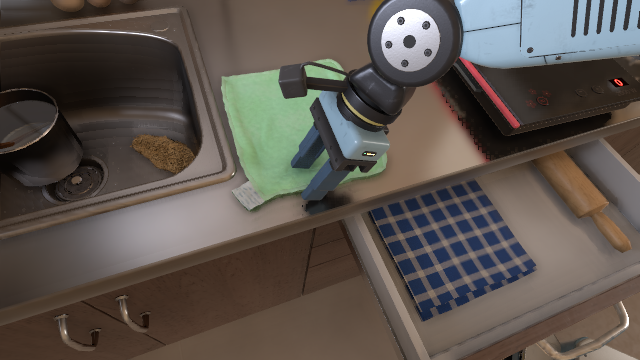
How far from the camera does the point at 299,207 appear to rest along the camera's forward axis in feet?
1.535

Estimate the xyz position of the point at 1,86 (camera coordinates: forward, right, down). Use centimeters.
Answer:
(64.1, -57.4, -16.9)

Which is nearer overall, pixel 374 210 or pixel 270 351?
pixel 374 210

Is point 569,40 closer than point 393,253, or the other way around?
point 569,40

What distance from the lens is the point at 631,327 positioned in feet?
4.056

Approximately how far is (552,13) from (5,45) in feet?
2.562

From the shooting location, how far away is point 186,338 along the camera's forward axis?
1.092 meters

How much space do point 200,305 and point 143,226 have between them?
1.458ft

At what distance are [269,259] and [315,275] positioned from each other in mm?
265

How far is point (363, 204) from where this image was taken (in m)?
0.488

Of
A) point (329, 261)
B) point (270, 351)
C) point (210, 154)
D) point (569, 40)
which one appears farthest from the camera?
point (270, 351)

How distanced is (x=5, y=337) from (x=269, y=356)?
682 mm

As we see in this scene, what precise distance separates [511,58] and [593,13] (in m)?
0.053

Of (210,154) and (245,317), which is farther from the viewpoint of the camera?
(245,317)

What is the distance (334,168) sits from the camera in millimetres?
387

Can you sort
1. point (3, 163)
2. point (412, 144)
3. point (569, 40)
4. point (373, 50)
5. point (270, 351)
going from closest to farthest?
point (569, 40)
point (373, 50)
point (412, 144)
point (3, 163)
point (270, 351)

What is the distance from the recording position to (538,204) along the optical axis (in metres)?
0.674

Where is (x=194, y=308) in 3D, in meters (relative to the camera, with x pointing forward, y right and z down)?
(0.813, -0.287, 0.294)

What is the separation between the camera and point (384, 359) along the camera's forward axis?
3.644ft

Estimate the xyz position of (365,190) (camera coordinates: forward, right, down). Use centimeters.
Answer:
(49.1, 6.3, 1.5)

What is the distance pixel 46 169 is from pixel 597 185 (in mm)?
1041

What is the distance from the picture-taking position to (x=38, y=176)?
2.061 feet

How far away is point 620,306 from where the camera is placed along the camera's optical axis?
54.2 cm
